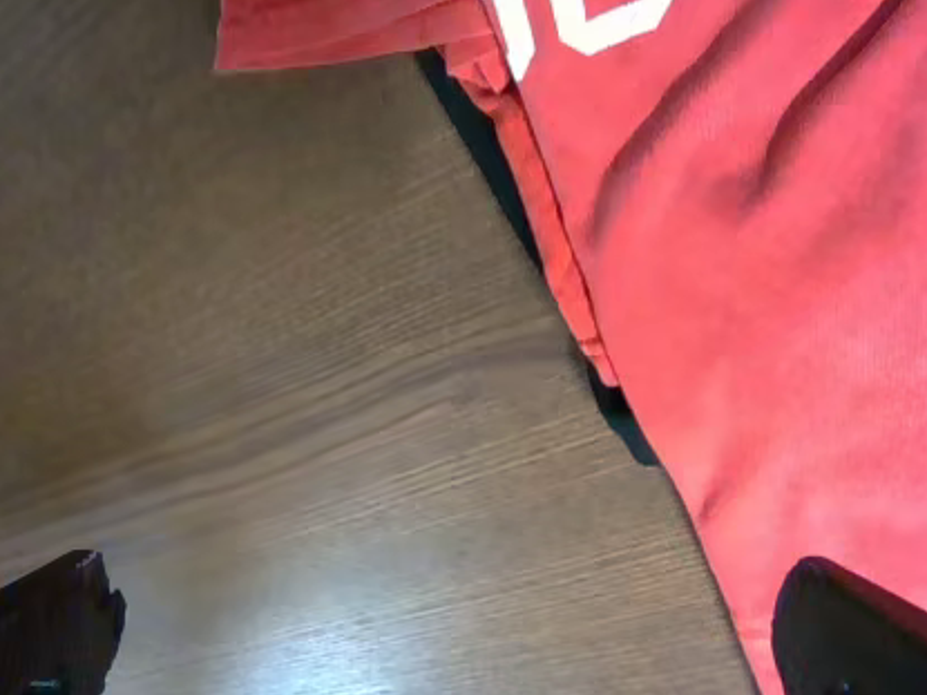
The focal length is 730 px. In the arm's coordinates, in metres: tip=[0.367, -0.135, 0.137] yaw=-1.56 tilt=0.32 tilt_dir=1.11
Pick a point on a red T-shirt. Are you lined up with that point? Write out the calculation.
Red T-shirt: at (825, 115)
Spot straight below the gripper: (567, 332)
Error right in the image: about 0.058 m
Error up in the image: about 0.060 m
Image right, in the arm's axes = (cos(yaw), sin(yaw)) = (cos(-1.56), sin(-1.56)) = (0.011, -1.000)
Image up, in the arm's axes = (-sin(yaw), cos(yaw)) = (1.000, 0.011)
Move = error right * image right + error up * image up = 0.058 * (0.011, -1.000) + 0.060 * (1.000, 0.011) = (0.061, -0.057) m
Target = tip + move = (0.367, -0.135) + (0.061, -0.057) = (0.428, -0.192) m
Length of the move = sqrt(0.061^2 + (-0.057)^2) = 0.083 m
Lined up (within 0.02 m)? 0.083 >= 0.02, so no
